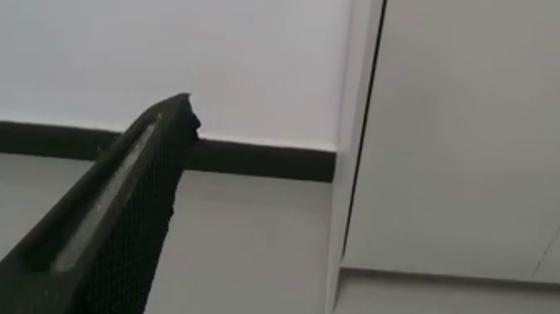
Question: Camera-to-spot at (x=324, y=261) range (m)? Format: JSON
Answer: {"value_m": 0.830}

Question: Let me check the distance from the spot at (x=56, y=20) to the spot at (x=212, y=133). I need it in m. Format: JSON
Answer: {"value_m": 0.269}

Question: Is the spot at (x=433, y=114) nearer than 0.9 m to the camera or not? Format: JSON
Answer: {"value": true}

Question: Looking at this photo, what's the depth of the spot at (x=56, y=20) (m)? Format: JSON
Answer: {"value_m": 0.780}

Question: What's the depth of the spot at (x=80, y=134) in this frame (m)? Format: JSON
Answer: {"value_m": 0.907}

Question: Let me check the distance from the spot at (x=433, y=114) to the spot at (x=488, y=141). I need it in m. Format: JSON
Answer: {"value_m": 0.066}

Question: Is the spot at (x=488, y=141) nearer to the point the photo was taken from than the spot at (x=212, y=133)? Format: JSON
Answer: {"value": true}

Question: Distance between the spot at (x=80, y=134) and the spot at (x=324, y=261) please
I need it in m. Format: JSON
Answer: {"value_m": 0.438}

